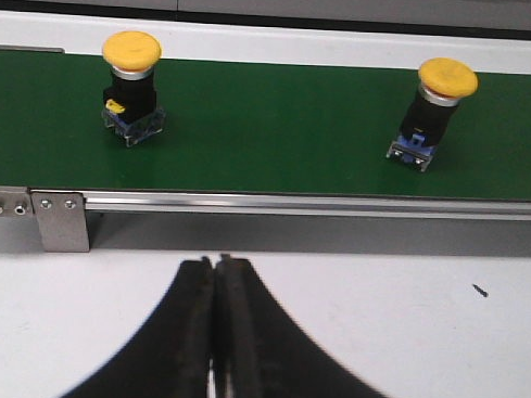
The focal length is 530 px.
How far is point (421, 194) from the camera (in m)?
0.376
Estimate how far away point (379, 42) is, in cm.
62.6
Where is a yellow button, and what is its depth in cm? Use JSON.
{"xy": [127, 50], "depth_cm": 34.2}
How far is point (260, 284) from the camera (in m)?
0.104
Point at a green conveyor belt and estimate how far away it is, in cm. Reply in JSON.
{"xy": [252, 128], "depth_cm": 40.8}
